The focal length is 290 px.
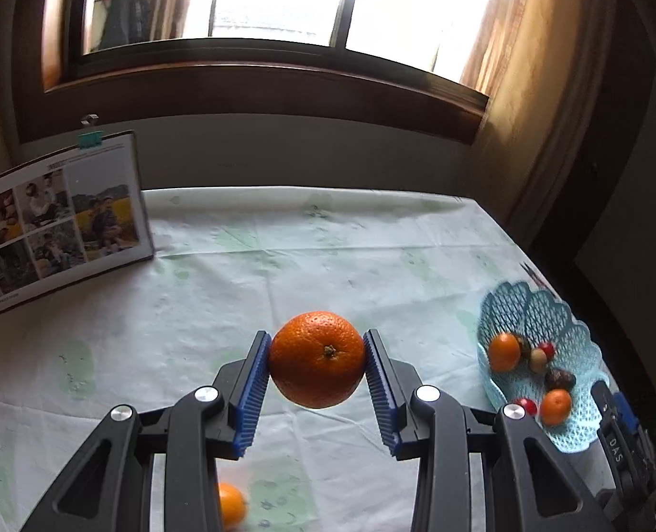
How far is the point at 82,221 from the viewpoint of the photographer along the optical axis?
8.79 inches

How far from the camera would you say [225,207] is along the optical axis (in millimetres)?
370

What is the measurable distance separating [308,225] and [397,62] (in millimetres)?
631

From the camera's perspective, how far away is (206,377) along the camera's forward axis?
21.5 centimetres

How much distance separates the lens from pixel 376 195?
0.461 m

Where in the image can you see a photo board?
(48, 228)

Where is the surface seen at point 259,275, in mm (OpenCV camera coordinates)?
(-72, 10, 308)

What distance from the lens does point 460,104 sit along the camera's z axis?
727 millimetres

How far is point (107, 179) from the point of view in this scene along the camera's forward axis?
0.228 metres

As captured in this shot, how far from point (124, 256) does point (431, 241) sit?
413mm

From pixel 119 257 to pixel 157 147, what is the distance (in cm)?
40.9

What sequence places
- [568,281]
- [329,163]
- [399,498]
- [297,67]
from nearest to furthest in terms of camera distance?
[399,498], [297,67], [329,163], [568,281]

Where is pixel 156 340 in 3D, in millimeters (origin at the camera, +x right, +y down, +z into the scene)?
(-152, 67, 224)

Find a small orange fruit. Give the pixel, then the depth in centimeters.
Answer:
(231, 504), 12.7 centimeters

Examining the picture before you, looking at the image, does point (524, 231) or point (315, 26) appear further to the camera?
point (524, 231)

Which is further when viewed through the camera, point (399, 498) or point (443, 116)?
point (443, 116)

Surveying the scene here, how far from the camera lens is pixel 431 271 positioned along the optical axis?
37.3 centimetres

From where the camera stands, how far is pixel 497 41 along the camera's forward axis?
630 millimetres

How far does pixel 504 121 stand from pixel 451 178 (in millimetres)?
268
